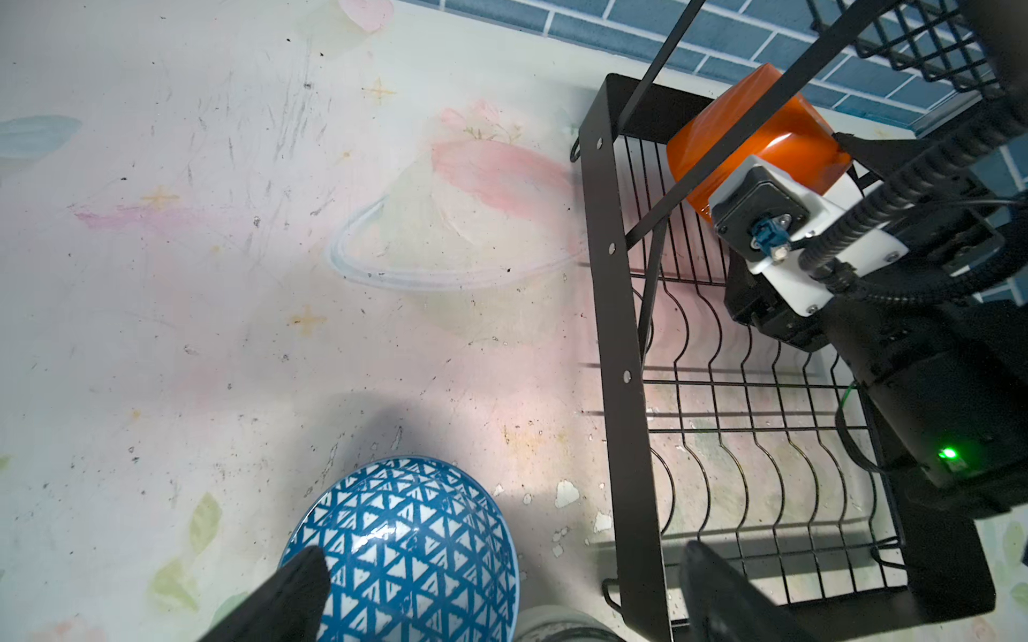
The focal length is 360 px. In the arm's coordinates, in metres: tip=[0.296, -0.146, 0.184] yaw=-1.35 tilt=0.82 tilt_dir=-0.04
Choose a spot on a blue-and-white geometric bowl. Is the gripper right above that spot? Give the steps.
Blue-and-white geometric bowl: pixel (408, 527)
Going straight down, the gripper lands at: (443, 502)
Error right in the picture ≈ -0.018 m
Error up in the picture ≈ -0.013 m
Picture right, in the arm's axes = (cos(yaw), sin(yaw)) = (cos(-1.35), sin(-1.35)) = (0.219, -0.976)
Picture up, in the arm's axes = (-sin(yaw), cos(yaw)) = (0.976, 0.219)
Move = error right × picture right + error up × picture up = -0.018 × (0.219, -0.976) + (-0.013) × (0.976, 0.219) = (-0.017, 0.015) m
Goal = tip + move = (0.296, -0.146) + (-0.017, 0.015) = (0.279, -0.131) m
Distance to move = √((-0.017)² + 0.015²) = 0.023 m
Lined up (within 0.02 m)? 0.023 ≥ 0.02, so no
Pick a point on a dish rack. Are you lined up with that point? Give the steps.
Dish rack: pixel (719, 418)
Going straight down, the gripper lands at: (443, 502)
Error right in the picture ≈ 0.246 m
Error up in the picture ≈ 0.058 m
Picture right, in the arm's axes = (cos(yaw), sin(yaw)) = (cos(-1.35), sin(-1.35)) = (0.219, -0.976)
Picture up, in the arm's axes = (-sin(yaw), cos(yaw)) = (0.976, 0.219)
Move = error right × picture right + error up × picture up = 0.246 × (0.219, -0.976) + 0.058 × (0.976, 0.219) = (0.110, -0.227) m
Goal = tip + move = (0.296, -0.146) + (0.110, -0.227) = (0.406, -0.373) m
Distance to move = √(0.110² + (-0.227)²) = 0.252 m
Lined up (within 0.02 m)? 0.252 ≥ 0.02, so no
